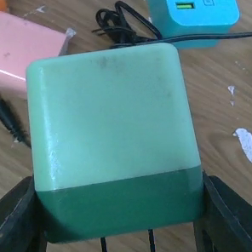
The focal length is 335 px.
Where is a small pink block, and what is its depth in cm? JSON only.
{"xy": [17, 59], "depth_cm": 17.9}
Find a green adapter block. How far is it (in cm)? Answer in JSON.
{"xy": [111, 140], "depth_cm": 7.8}
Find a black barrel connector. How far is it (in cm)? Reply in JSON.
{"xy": [4, 111], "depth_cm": 18.9}
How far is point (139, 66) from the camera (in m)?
0.083
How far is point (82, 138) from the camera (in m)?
0.078
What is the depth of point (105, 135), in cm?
7.9
